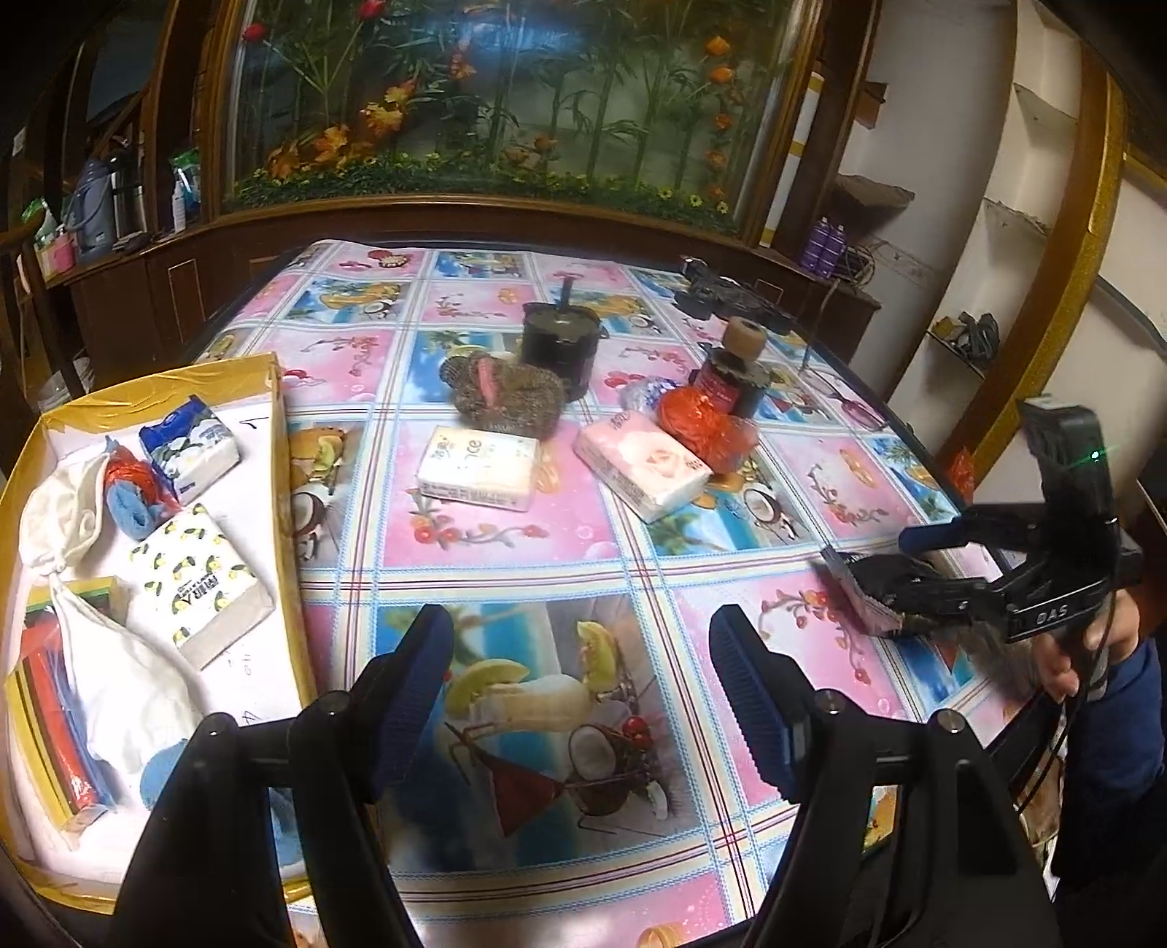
Query: With the woven scrubber at (507, 394) as the goal, is the required motion of the tan roll at (743, 340) to the left or to the right in the image? Format: JSON
Result: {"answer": "left"}
Query: From the camera's view, does the lemon-print pack at (200, 583) sit to the right or to the left of the tan roll at (743, 340)? Format: JSON
Result: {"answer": "left"}
Query: Which way, left or right, should the packet at (847, 588) be dragged across the image to reach the lemon-print pack at (200, 583)? Format: JSON
Result: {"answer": "left"}
Query: For a robot that picked up the tan roll at (743, 340), which way would it carry it to reach the white tissue pack at (474, 478), left or right in the frame? Format: JSON
Result: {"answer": "left"}
